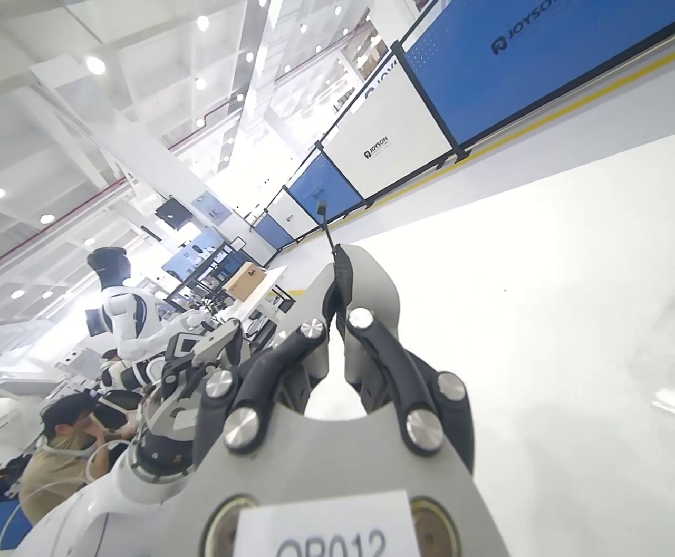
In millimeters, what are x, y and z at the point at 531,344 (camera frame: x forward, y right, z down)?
(223, 177, 74)

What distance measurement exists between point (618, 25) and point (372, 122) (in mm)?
1589

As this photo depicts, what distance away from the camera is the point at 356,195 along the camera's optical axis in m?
3.081

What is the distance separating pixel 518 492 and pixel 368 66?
8.330 metres

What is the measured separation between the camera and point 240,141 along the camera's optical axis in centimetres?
642.7

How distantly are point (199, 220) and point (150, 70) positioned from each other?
10.162ft

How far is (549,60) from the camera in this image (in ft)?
4.834

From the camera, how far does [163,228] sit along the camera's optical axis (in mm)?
4851

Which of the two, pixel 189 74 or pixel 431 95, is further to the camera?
pixel 189 74

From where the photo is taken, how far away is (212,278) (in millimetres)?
3180

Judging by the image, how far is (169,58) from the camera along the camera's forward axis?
15.045 ft

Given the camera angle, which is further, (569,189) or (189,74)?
(189,74)

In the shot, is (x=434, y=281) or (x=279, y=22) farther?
(x=279, y=22)

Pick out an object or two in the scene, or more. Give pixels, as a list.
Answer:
- zip tie (327, 227)
- white label (321, 527)

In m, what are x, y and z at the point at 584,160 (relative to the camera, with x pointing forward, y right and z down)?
(1.154, 1.172, -0.508)

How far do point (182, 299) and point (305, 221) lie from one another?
2191mm

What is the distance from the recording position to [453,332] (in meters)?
0.290

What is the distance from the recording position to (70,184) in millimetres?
4913
